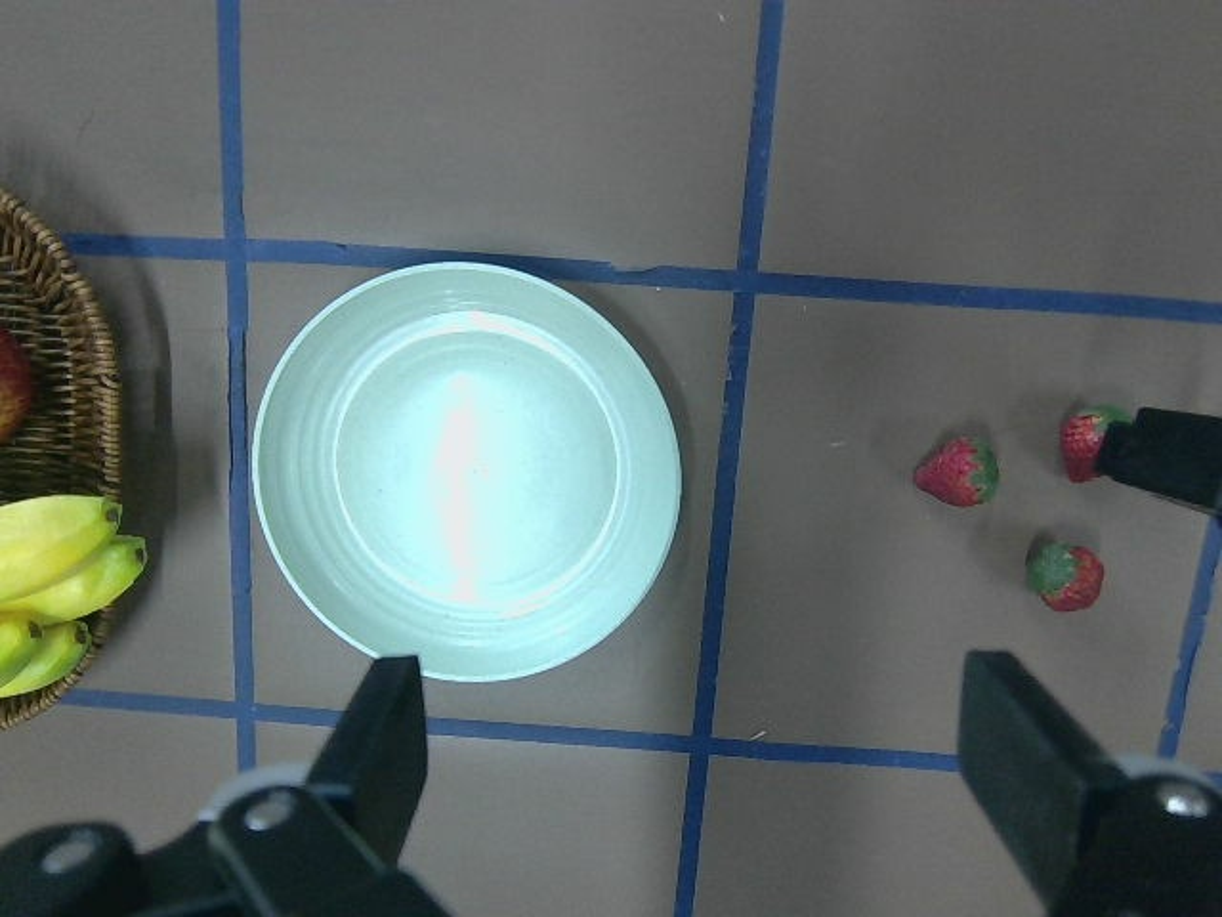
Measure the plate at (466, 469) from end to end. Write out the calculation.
True span ≈ 19.9 cm
Edge pixels: (251, 471), (680, 471)
Span in the image = 680 - 251 = 429 px
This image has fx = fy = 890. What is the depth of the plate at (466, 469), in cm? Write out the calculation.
Distance = focal length · true span / span in the image = 890 · 19.9 / 429 = 41.3 cm
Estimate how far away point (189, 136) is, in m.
0.409
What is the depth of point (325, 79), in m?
0.402
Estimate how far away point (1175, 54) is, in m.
0.389
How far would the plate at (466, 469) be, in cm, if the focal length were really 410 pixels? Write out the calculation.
Distance = focal length · true span / span in the image = 410 · 19.9 / 429 = 19.0 cm
